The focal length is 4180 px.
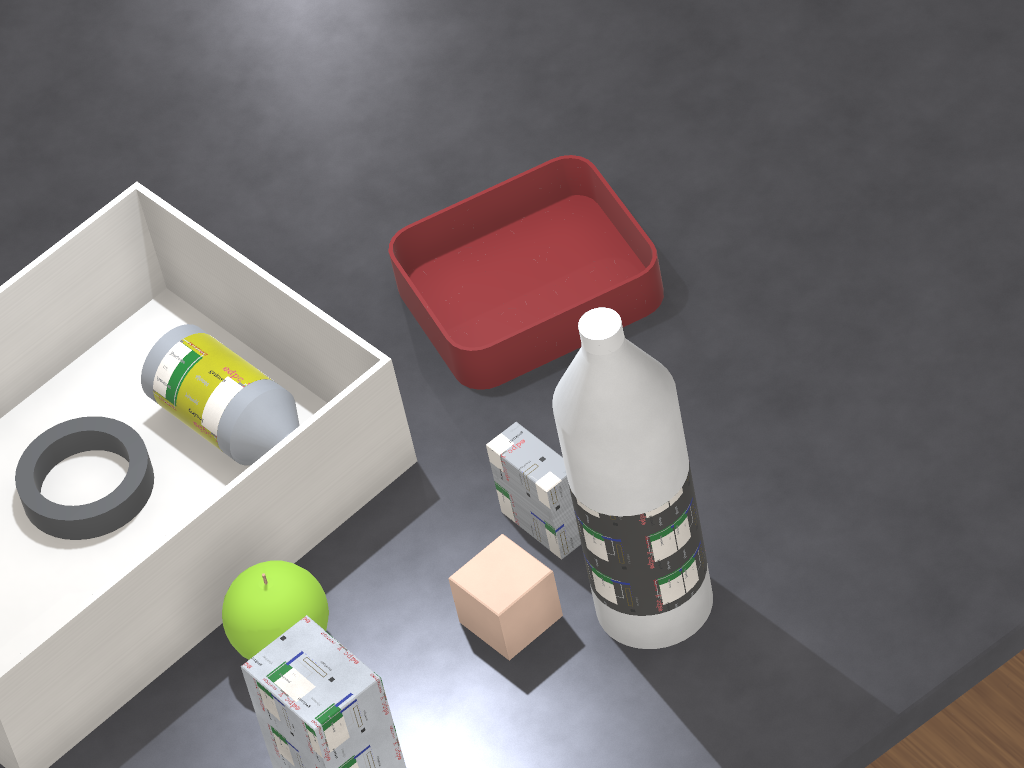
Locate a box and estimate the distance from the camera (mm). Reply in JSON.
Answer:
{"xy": [534, 488], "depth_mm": 3102}

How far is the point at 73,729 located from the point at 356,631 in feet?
0.732

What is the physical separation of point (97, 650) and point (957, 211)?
782 millimetres

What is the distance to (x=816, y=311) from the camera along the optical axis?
3.274 m

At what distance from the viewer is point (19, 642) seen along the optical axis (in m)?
3.168

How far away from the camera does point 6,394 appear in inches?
130.47

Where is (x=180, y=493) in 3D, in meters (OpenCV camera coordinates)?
(-0.257, 0.085, 3.243)

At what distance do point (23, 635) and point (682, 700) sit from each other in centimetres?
51.3

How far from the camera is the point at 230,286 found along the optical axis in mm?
3282

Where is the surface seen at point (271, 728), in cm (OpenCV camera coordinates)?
(-16.8, 24.1, 292.6)

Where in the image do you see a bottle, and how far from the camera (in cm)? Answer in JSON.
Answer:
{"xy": [218, 394], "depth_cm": 321.7}

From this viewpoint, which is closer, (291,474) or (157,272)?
(291,474)

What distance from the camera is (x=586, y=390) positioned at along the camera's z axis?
289.7 cm

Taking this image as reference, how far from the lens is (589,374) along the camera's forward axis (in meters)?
2.892

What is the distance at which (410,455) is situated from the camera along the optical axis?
10.573 feet

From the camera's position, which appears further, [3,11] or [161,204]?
[3,11]

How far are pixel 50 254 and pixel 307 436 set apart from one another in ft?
0.966

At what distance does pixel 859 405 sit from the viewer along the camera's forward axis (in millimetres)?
3204

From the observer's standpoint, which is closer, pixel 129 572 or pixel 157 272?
pixel 129 572
